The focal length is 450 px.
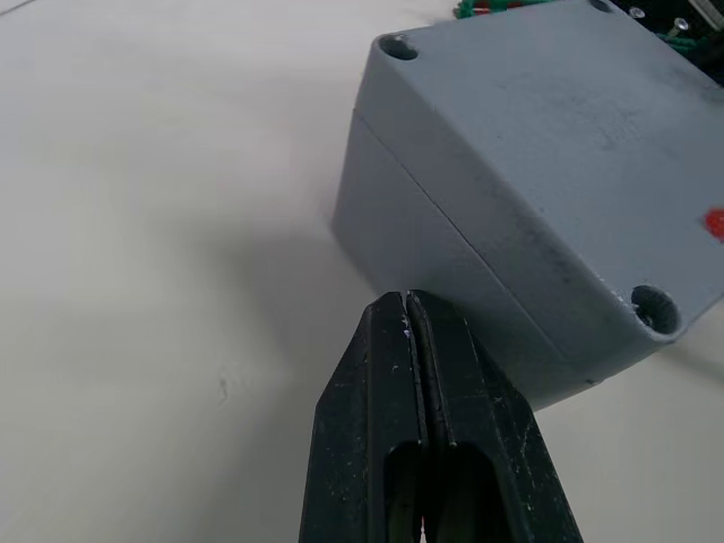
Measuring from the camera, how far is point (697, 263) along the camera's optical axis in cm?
7.2

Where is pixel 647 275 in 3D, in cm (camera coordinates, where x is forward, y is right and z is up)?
(6.8, 4.4, -0.1)

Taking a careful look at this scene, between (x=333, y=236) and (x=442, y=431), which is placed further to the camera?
(x=333, y=236)

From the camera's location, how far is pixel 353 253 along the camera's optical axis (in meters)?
0.12

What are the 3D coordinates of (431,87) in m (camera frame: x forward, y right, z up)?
(0.080, 0.013, 0.033)

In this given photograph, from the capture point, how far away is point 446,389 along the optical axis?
0.209 ft

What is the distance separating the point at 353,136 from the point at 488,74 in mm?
30

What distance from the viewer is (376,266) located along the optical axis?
11.0 centimetres

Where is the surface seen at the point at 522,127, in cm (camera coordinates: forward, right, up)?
(8.0, 2.9, 2.6)

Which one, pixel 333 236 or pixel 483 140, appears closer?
pixel 483 140

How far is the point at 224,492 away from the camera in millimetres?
91

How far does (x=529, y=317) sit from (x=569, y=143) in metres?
0.03

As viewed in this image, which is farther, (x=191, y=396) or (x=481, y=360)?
(x=191, y=396)

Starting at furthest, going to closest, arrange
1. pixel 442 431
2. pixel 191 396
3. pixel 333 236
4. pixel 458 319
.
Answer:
1. pixel 333 236
2. pixel 191 396
3. pixel 458 319
4. pixel 442 431

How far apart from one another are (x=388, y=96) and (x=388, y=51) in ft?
0.03

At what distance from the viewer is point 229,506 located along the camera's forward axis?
3.51 inches

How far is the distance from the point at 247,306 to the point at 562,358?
0.246ft

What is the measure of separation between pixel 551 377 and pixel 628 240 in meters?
0.03

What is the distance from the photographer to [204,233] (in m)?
0.12

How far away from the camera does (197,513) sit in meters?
0.09

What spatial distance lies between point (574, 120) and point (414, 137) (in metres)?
0.03

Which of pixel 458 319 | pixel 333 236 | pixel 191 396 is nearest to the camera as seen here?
pixel 458 319

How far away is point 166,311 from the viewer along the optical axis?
0.11 m
